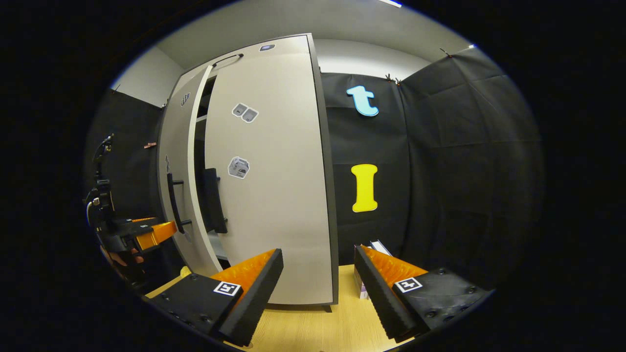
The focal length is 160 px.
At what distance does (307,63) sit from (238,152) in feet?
0.912

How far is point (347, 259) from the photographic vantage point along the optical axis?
942 mm

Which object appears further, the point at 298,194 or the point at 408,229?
the point at 408,229

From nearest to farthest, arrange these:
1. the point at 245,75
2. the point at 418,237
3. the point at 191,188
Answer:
1. the point at 191,188
2. the point at 245,75
3. the point at 418,237

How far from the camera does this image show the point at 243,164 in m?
0.267

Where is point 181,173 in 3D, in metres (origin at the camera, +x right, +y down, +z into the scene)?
(-0.219, -0.011, 0.189)

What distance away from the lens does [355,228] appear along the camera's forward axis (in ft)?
3.082

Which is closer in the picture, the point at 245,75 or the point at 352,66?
the point at 245,75

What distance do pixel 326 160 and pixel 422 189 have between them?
868mm

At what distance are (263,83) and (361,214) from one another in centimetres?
92.4

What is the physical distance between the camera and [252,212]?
0.274 metres

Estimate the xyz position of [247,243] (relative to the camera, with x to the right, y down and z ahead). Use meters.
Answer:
(-0.137, 0.149, 0.277)

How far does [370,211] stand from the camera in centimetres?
93.7

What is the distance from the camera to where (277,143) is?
271 millimetres

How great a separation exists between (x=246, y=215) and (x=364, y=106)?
38.60 inches

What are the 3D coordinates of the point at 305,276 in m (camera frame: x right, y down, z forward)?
(-0.018, 0.254, 0.296)

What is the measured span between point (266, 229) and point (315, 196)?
120mm

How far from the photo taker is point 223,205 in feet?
0.873

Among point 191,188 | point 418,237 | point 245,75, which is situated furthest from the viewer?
point 418,237

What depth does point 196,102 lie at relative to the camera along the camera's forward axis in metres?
0.184

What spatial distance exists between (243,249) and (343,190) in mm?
727

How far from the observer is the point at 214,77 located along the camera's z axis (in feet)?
0.970

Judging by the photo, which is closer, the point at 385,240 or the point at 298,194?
the point at 298,194
